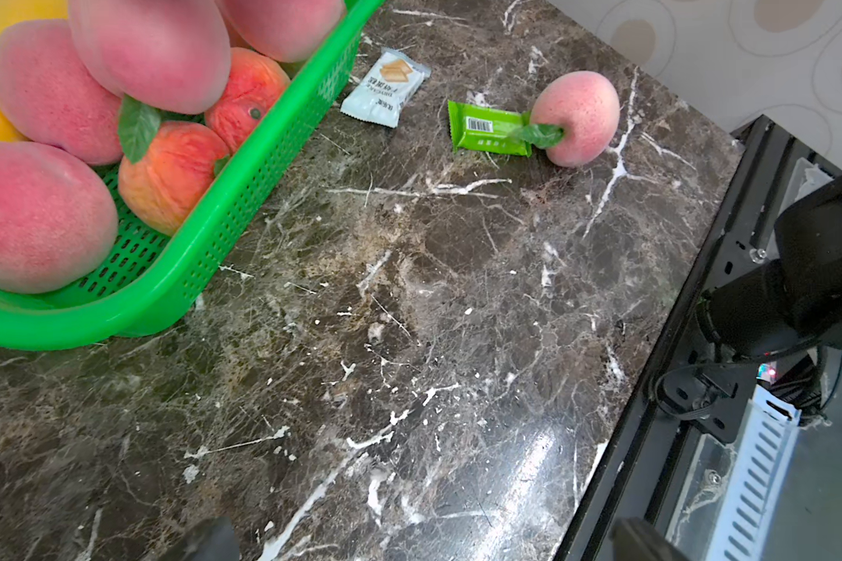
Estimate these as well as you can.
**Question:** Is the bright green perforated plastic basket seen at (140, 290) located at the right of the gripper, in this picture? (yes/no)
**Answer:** no

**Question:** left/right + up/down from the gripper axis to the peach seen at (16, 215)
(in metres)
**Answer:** left 0.208 and up 0.039

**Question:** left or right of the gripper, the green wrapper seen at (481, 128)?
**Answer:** right

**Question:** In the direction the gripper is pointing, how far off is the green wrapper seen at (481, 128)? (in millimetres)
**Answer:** 344

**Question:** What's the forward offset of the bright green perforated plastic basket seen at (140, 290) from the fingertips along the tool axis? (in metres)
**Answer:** 0.104

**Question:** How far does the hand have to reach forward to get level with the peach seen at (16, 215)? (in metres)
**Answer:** 0.138

